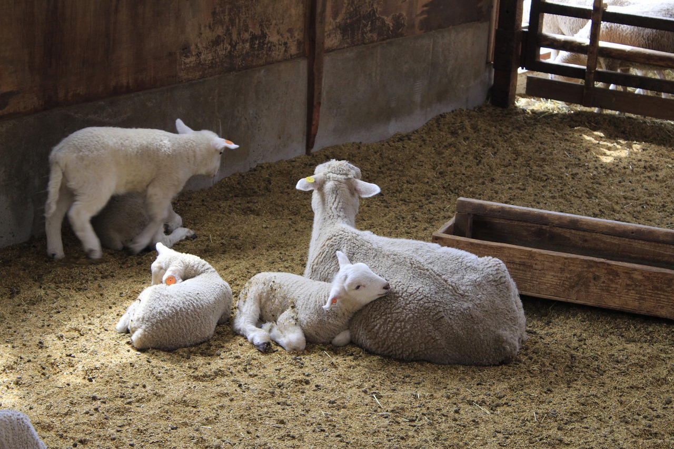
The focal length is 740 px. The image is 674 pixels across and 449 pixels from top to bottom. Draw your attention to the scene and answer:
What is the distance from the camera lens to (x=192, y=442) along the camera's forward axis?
3369 millimetres

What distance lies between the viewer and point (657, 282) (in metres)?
4.58

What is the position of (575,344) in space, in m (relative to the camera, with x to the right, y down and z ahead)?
(1.45, 0.73, 4.47)

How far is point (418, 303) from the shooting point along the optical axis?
4066 mm

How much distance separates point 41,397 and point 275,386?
117 cm

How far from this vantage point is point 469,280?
416 centimetres

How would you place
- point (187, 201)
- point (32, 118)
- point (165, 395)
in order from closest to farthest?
point (165, 395)
point (32, 118)
point (187, 201)

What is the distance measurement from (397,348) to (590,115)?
6559mm

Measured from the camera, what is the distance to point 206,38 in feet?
21.3

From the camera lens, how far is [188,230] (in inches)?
232

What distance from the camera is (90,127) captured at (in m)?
5.31

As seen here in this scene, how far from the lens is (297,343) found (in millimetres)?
4207

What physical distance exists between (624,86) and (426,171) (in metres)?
3.51

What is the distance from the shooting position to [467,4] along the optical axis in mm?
9336

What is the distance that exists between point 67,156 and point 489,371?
3.08 metres

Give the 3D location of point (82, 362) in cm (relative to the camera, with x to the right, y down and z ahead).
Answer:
(-139, 75, 402)

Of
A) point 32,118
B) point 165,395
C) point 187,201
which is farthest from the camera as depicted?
point 187,201

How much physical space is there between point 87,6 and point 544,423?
170 inches

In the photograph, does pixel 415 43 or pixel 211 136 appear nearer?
pixel 211 136

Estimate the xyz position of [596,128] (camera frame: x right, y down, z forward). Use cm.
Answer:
(325, -120, 923)

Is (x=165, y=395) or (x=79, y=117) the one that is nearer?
(x=165, y=395)

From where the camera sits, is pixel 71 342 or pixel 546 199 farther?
pixel 546 199

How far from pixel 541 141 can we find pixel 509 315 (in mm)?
4974
